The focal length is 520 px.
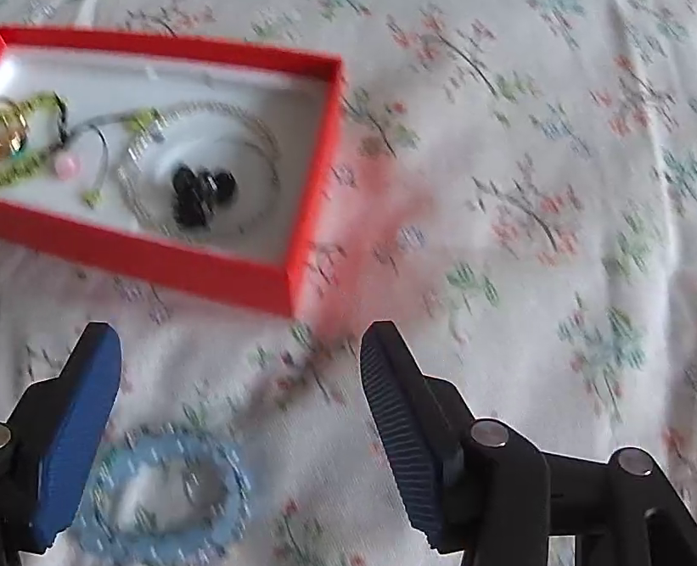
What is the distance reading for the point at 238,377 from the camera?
0.203m

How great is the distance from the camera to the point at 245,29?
255 mm

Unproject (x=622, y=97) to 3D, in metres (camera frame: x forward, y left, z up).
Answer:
(0.246, -0.155, 0.093)

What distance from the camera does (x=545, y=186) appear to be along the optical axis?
0.232 metres

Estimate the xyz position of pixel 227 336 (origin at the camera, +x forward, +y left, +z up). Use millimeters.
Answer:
(207, 48, -22)

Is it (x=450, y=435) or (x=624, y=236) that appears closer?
(x=450, y=435)

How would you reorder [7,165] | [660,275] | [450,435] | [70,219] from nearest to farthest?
[450,435], [70,219], [7,165], [660,275]

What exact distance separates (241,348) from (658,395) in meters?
0.184

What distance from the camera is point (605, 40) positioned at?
25.6 cm

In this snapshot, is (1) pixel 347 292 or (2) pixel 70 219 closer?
(2) pixel 70 219

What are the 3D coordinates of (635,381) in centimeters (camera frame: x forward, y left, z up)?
(20.2, -12.7, -4.7)

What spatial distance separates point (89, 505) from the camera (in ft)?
0.596

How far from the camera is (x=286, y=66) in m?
0.197

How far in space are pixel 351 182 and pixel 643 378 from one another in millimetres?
162

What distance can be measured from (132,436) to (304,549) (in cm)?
8.1

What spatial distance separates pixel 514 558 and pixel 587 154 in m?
0.225

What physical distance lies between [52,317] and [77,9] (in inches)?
7.62

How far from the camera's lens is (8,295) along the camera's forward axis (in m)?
0.205

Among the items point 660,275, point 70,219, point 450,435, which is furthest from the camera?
point 660,275

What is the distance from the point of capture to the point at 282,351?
0.679 feet

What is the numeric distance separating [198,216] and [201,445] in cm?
9.0

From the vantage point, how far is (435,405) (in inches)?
3.56

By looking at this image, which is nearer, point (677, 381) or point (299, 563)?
point (299, 563)
